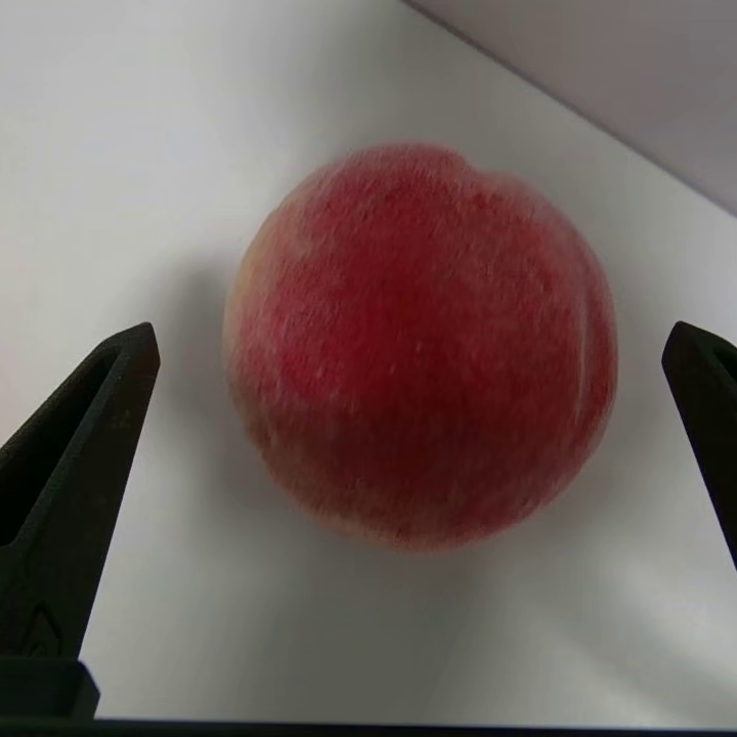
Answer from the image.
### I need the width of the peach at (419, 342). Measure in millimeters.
I'd say 67 millimeters.

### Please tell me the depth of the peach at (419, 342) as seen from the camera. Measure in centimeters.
About 9.4 centimeters from the camera.

